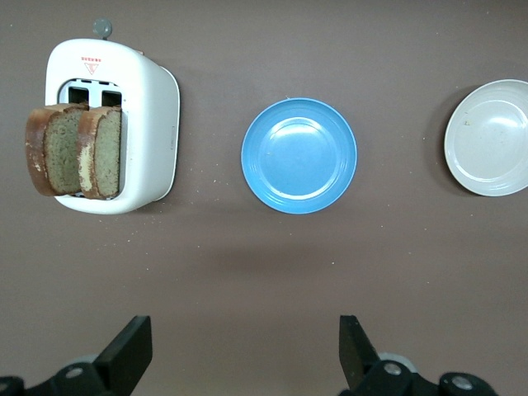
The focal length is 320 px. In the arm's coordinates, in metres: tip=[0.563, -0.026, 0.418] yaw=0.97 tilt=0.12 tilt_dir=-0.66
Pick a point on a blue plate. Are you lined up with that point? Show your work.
Blue plate: at (299, 150)
Spot straight below the gripper: (262, 189)
Error right in the image ≈ 0.067 m
Error up in the image ≈ 0.065 m
Image right, in the arm's axes = (cos(yaw), sin(yaw)) = (cos(0.97), sin(0.97)) = (0.565, 0.825)
Image up, in the arm's axes = (-sin(yaw), cos(yaw)) = (-0.825, 0.565)
Move = error right * image right + error up * image up = 0.067 * (0.565, 0.825) + 0.065 * (-0.825, 0.565) = (-0.016, 0.092) m
Goal = tip + move = (0.563, -0.026) + (-0.016, 0.092) = (0.547, 0.066) m
Length of the move = sqrt((-0.016)^2 + 0.092^2) = 0.093 m
Lined up (within 0.02 m)? 0.093 >= 0.02, so no
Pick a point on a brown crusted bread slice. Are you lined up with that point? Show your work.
Brown crusted bread slice: at (52, 124)
Spot straight below the gripper: (262, 189)
Error right in the image ≈ -0.220 m
Error up in the image ≈ 0.111 m
Image right, in the arm's axes = (cos(yaw), sin(yaw)) = (cos(0.97), sin(0.97)) = (0.565, 0.825)
Image up, in the arm's axes = (-sin(yaw), cos(yaw)) = (-0.825, 0.565)
Move = error right * image right + error up * image up = -0.220 * (0.565, 0.825) + 0.111 * (-0.825, 0.565) = (-0.216, -0.119) m
Goal = tip + move = (0.563, -0.026) + (-0.216, -0.119) = (0.347, -0.145) m
Length of the move = sqrt((-0.216)^2 + (-0.119)^2) = 0.247 m
Lined up (within 0.02 m)? 0.247 >= 0.02, so no
